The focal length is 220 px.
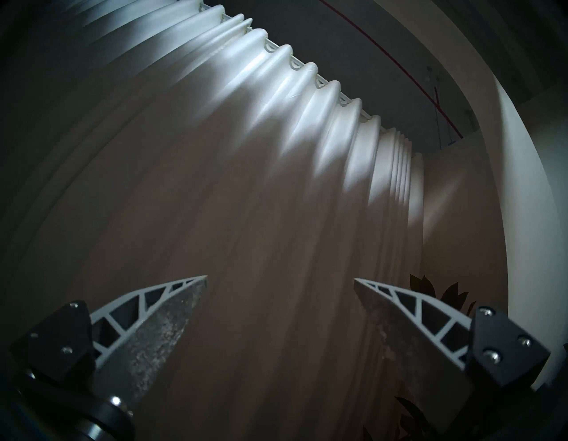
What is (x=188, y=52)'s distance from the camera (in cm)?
107.6

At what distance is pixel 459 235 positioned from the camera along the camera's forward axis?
4.242ft

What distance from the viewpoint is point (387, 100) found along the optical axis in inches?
123.34

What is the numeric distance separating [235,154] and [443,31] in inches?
45.79

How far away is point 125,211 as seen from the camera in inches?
30.19

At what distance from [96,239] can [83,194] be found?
17.5 centimetres

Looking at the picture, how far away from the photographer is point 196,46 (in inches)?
43.90

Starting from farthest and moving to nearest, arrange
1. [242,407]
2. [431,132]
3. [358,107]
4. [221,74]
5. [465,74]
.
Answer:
[431,132] → [358,107] → [221,74] → [465,74] → [242,407]

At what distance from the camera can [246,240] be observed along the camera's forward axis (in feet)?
3.145

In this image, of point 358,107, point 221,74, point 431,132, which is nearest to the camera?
point 221,74

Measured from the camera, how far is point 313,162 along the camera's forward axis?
1264 millimetres

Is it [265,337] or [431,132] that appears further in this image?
[431,132]

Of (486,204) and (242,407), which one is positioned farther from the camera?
(486,204)

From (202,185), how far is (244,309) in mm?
556

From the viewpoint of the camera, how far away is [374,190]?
1.424 meters

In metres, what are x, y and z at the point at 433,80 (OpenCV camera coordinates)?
(2.501, -2.275, 2.992)

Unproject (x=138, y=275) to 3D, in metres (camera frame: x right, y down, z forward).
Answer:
(-0.512, 0.201, 0.729)

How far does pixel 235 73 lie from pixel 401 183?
1.381m

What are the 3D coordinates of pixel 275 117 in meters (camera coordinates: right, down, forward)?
(-0.032, -0.609, 1.261)

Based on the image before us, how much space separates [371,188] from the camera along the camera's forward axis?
1438mm

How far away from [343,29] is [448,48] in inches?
115.09

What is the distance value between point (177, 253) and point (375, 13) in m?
4.111

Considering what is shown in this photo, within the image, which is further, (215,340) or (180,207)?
(180,207)
